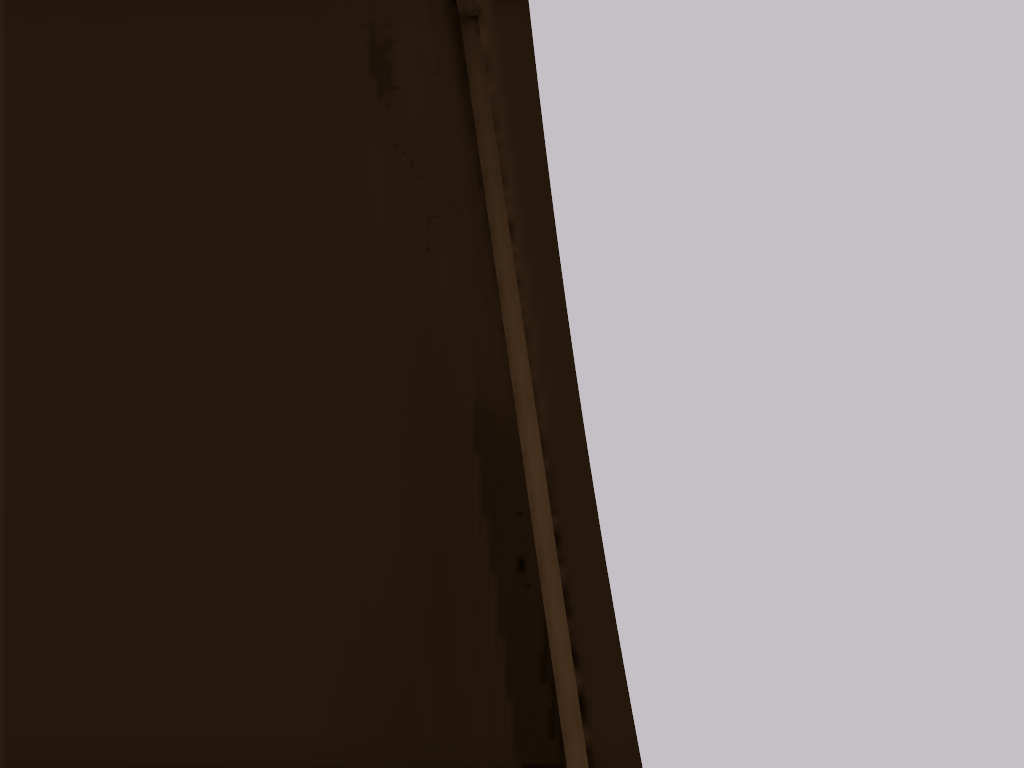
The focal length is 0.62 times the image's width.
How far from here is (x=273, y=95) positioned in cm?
17.6

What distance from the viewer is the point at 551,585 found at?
6.082 ft

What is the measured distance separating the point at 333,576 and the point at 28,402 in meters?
0.105

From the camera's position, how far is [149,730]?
0.287 ft

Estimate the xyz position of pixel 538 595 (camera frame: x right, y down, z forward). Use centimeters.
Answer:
(6.5, 51.6, 156.1)

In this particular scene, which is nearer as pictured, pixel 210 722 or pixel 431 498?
pixel 210 722

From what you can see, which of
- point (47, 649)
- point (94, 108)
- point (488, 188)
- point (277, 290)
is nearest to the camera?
point (47, 649)

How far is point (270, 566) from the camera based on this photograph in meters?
0.132

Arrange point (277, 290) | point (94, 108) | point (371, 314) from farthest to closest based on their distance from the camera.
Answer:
point (371, 314) → point (277, 290) → point (94, 108)

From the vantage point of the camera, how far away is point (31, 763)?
2.68 inches

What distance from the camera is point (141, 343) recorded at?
9.9cm

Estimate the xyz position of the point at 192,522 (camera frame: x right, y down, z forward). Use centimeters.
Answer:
(-5.3, 2.3, 10.5)

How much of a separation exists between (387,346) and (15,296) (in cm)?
19.8

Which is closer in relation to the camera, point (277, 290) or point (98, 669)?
point (98, 669)

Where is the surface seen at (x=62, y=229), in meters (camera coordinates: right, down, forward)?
(-0.060, -0.021, 0.085)

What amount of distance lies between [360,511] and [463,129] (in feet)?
3.847

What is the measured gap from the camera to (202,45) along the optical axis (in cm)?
13.6

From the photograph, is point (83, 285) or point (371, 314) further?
point (371, 314)

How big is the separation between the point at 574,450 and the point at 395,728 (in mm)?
208

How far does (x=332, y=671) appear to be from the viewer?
0.515 feet

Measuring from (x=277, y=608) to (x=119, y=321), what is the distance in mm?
68

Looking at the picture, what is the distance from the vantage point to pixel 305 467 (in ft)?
0.521

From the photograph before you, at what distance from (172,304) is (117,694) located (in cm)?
6.0
